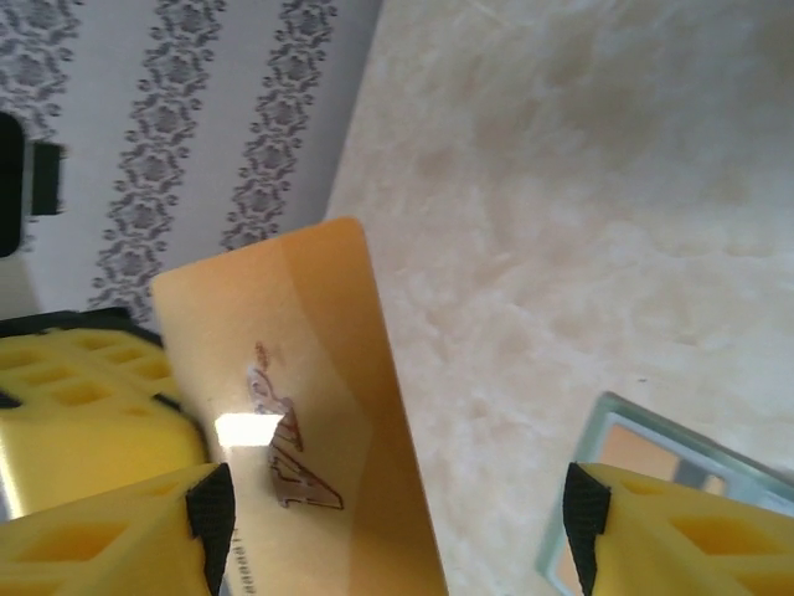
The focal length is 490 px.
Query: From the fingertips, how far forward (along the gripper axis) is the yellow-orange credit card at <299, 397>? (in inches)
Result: roughly 0.3 in
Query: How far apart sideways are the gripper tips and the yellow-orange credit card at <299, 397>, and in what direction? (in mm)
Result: 19 mm to the left
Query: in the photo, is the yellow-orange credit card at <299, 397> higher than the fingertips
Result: yes
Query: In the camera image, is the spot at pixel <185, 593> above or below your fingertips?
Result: below
